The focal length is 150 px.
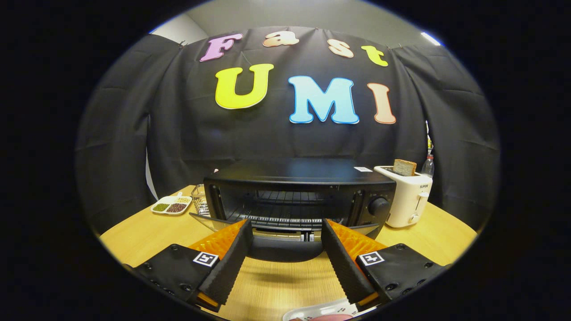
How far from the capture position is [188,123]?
2.222ft

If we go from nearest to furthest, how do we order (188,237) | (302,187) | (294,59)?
(302,187) → (188,237) → (294,59)

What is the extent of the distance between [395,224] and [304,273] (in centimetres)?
27.6

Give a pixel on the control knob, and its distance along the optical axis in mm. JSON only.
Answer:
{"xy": [378, 206], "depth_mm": 199}

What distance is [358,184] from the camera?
203 millimetres

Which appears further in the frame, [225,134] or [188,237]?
[225,134]

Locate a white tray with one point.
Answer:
(319,311)

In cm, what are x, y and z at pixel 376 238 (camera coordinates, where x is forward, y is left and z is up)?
(26.5, -21.1, -20.1)

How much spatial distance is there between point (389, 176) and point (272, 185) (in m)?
0.324

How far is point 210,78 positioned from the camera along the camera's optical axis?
0.641 metres

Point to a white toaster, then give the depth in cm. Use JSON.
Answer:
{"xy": [408, 200], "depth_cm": 26.8}

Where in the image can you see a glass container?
(200,198)

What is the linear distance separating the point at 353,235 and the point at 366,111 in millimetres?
785

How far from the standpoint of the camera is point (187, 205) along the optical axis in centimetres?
39.6

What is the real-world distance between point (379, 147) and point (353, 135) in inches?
7.04

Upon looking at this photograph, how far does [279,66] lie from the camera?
2.098 feet

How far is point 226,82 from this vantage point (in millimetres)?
648

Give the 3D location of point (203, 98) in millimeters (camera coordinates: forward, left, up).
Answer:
(658, 504, 457)

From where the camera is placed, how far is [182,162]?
2.357 ft

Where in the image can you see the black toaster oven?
(296, 196)

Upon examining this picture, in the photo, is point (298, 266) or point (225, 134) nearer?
point (298, 266)

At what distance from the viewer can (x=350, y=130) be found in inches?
26.85

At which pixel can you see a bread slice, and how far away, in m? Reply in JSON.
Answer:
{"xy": [405, 167], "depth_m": 0.353}
